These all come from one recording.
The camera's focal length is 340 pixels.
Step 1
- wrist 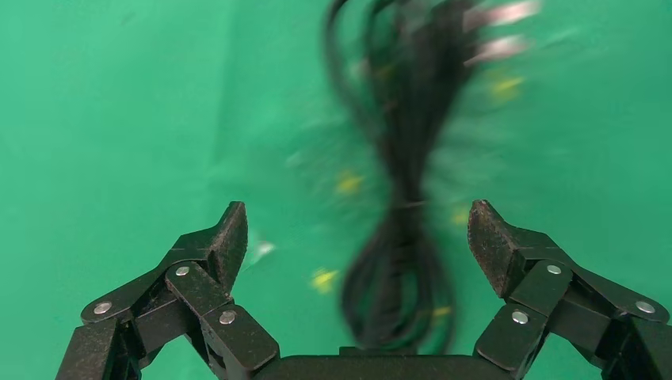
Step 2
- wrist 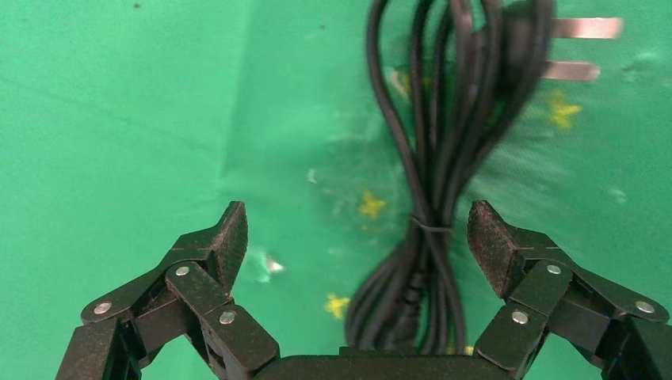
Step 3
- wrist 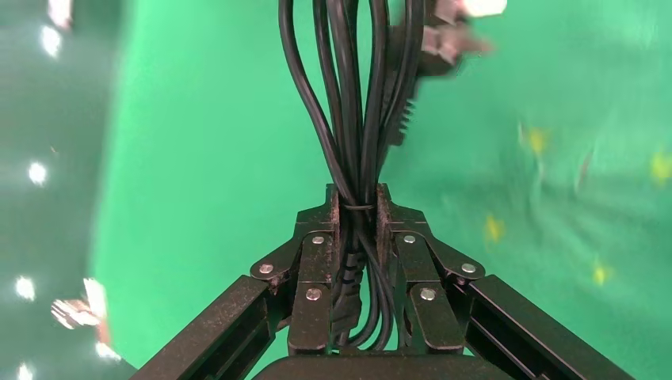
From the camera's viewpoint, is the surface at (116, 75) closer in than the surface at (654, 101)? nope
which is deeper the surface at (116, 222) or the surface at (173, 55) the surface at (116, 222)
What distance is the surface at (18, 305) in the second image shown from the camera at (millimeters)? roughly 251 mm
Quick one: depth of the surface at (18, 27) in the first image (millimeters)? roughly 226 mm
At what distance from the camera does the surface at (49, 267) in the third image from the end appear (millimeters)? roughly 252 mm
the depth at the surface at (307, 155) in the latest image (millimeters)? roughly 235 mm
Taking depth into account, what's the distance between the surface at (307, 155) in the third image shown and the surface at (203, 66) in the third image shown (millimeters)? roughly 100 mm
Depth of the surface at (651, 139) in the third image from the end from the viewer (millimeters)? roughly 200 mm
